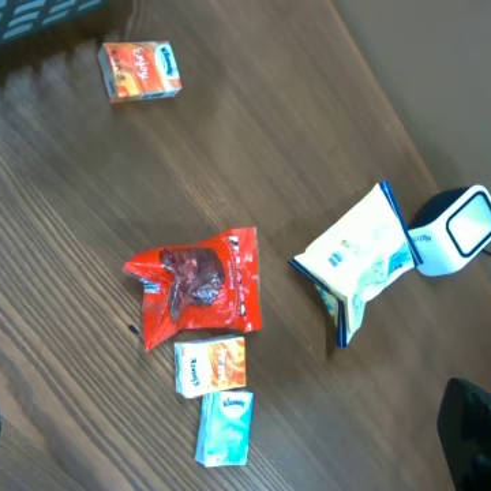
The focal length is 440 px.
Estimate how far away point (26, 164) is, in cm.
39.9
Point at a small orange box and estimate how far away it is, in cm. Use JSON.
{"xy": [138, 63], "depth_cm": 43.6}
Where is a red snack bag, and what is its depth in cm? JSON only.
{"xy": [201, 278], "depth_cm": 42.6}
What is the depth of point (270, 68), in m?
0.560
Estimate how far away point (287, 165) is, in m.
0.559
